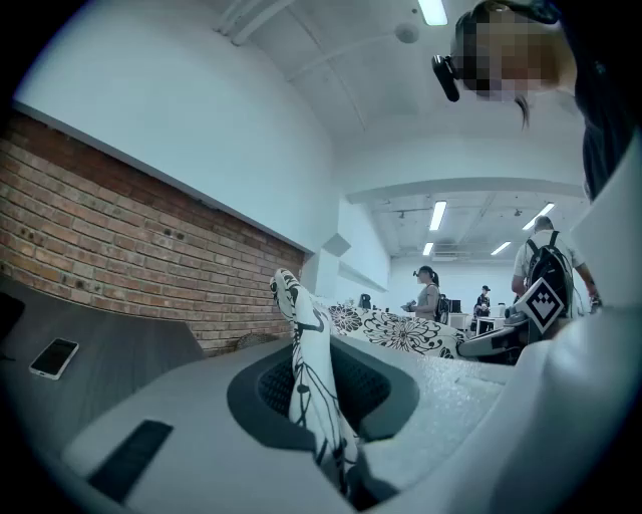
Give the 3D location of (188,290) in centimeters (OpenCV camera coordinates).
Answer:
(-44.8, 11.2, 40.9)

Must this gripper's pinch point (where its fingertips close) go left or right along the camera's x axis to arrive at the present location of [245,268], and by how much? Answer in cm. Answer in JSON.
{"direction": "left", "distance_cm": 29.0}

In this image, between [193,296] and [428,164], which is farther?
[428,164]

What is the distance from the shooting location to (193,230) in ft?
1.33

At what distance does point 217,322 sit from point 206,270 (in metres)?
0.19

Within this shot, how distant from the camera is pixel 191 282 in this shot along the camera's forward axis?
41.4 cm

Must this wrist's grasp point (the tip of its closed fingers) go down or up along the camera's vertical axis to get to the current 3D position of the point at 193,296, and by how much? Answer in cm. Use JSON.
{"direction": "down", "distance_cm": 8.0}

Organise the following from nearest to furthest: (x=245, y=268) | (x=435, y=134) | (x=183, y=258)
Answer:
(x=183, y=258) → (x=245, y=268) → (x=435, y=134)

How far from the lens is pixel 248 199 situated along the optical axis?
1.631 feet

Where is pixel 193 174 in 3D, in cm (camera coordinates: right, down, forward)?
(-42.7, -28.0, 37.9)

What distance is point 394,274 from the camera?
121.93 inches

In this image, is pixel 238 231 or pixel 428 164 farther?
pixel 428 164

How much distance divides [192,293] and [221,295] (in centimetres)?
10.2

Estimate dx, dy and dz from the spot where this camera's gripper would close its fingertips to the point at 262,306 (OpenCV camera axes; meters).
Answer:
(-0.240, 0.142, 0.454)

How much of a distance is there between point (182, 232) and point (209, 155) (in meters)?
0.28

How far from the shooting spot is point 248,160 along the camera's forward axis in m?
0.48

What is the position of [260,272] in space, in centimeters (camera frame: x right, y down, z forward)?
(-24.5, 6.1, 58.8)

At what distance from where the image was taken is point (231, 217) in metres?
0.48

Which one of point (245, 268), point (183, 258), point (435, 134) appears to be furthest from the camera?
point (435, 134)

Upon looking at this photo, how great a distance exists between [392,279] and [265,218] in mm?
3156

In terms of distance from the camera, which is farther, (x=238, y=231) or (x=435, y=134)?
(x=435, y=134)

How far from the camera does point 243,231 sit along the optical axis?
0.52m

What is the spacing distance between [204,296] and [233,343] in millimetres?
214

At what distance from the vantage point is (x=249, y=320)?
1.700 ft

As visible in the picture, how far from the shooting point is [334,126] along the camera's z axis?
3.374 feet

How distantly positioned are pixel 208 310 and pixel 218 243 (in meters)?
0.24

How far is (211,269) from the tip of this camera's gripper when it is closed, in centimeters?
50.3
